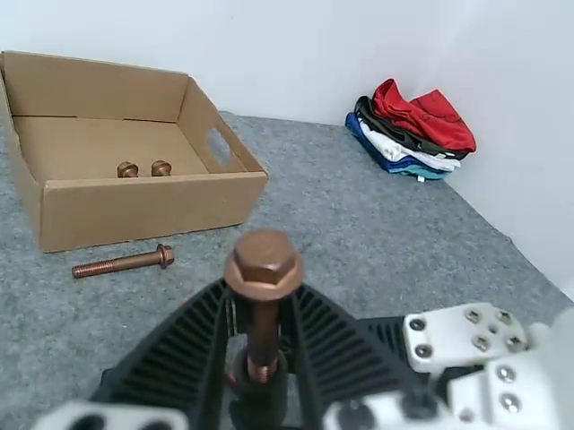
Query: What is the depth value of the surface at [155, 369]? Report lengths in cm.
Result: About 9.0 cm
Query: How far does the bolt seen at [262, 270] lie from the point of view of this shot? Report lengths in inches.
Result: About 4.0 in
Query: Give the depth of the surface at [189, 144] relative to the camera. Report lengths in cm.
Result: About 49.0 cm
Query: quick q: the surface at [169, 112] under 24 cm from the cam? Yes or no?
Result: No
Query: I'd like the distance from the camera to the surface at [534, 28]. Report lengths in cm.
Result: About 60.8 cm
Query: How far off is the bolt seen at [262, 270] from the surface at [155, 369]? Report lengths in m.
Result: About 0.033 m
